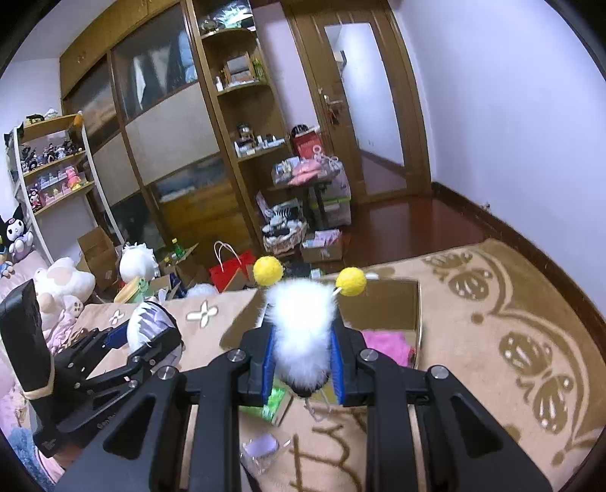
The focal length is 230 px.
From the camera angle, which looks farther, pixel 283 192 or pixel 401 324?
pixel 283 192

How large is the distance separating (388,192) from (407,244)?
31.45 inches

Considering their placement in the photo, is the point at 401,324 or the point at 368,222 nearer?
the point at 401,324

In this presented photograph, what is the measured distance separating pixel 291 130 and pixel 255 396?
5.958 feet

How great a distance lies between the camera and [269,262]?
12.5cm

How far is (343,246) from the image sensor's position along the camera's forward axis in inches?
53.91

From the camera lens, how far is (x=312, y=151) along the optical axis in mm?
1620

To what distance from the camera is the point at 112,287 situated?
1023mm

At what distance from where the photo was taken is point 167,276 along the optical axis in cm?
105.6

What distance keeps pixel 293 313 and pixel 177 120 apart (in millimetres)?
1504

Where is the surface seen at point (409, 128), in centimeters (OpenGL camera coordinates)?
(92.1, 104.7, -164.7)

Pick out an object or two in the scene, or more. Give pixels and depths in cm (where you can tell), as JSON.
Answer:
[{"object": "fluffy white plush", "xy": [301, 326], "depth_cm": 9.7}, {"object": "clear wrapper", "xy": [265, 450]}]

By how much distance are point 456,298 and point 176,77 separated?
169.8 cm

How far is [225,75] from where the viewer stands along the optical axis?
1.140m

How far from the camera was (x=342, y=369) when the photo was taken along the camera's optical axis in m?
0.073

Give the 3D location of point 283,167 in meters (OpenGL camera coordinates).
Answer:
(-0.114, 0.498, -1.325)

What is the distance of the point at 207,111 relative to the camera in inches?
43.34

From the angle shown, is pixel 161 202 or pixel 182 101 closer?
pixel 182 101
